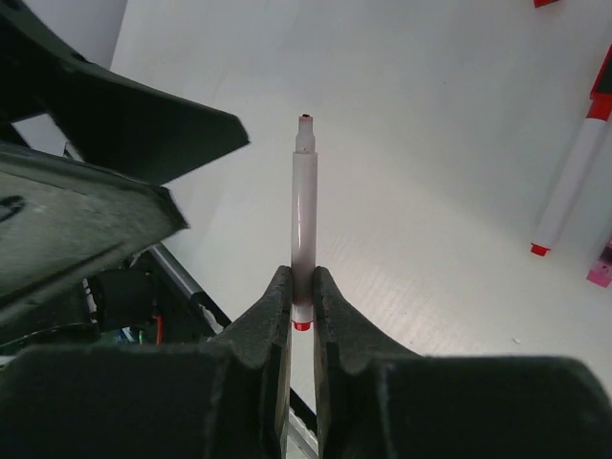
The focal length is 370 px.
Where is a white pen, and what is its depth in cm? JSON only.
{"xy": [304, 211], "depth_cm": 13.4}
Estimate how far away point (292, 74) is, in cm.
30.0
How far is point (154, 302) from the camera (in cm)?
39.6
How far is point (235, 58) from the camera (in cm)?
33.9
